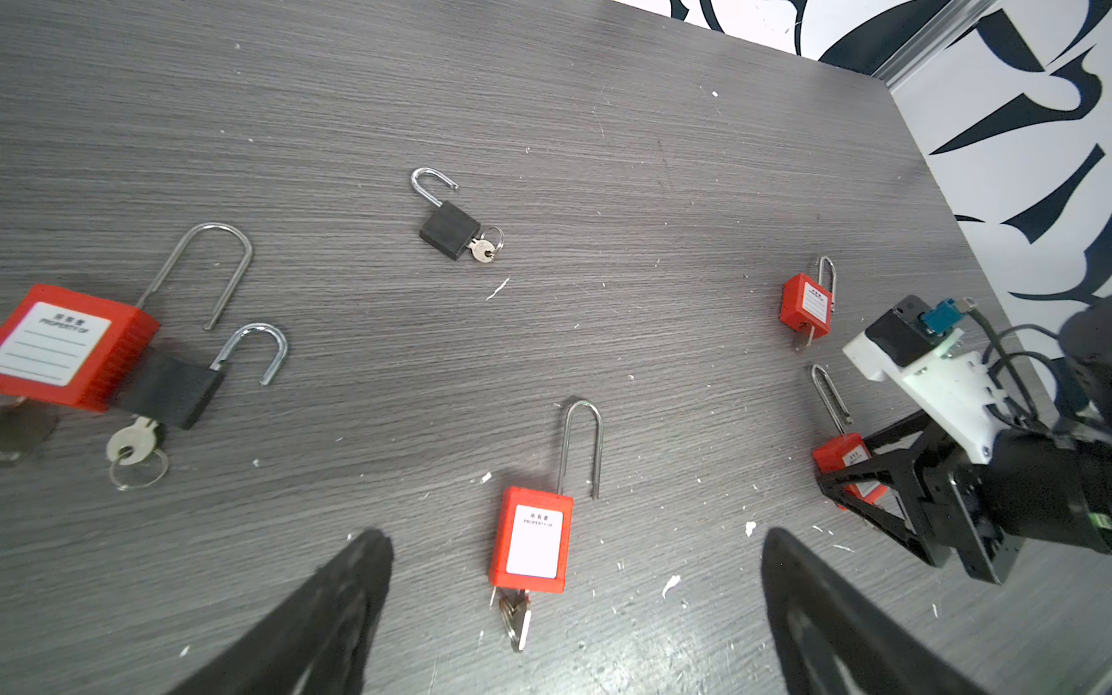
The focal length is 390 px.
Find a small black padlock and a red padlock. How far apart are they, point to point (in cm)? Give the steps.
Small black padlock: at (453, 233), depth ≈ 26.3 cm
Red padlock: at (534, 525), depth ≈ 21.3 cm
Gap in the image plane ≈ 17.2 cm
Depth gap = 26.3 - 21.3 = 5.0 cm
Straight-line distance = √(gap in the image plane² + depth gap²) = √(17.2² + 5.0²) = 17.9 cm
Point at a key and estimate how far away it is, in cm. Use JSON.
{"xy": [133, 442], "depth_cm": 17.9}
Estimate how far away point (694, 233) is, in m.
0.363
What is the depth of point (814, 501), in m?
0.308
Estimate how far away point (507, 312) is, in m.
0.272
